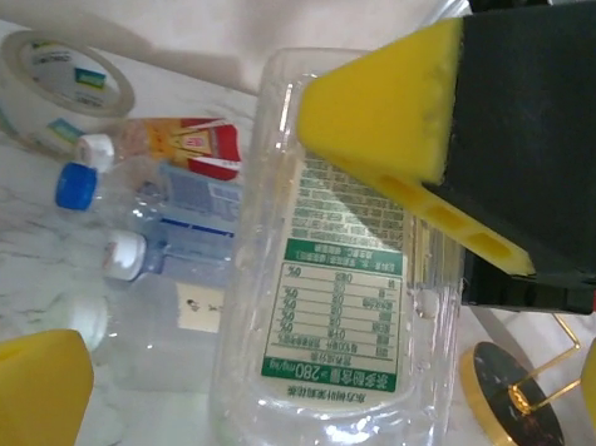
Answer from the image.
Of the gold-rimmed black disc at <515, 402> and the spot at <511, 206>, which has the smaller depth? The spot at <511, 206> is in front.
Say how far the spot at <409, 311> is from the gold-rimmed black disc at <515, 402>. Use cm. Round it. The distance is about 51 cm.
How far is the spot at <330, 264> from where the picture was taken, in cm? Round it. Depth: 12 cm.
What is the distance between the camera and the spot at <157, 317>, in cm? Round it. Roughly 29 cm.
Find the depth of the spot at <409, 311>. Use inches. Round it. It's about 5 in away.
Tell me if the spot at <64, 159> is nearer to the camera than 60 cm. Yes
